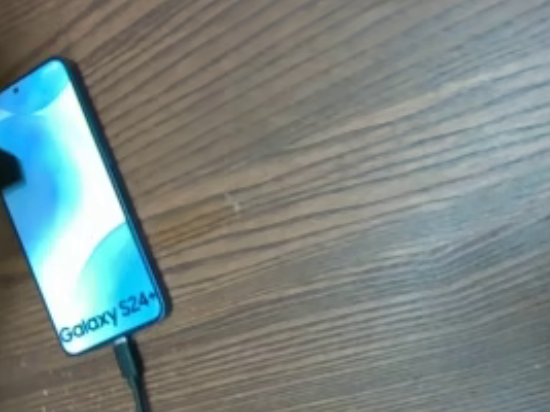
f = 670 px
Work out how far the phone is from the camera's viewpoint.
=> About 375 millimeters
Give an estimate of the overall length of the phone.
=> About 156 millimeters
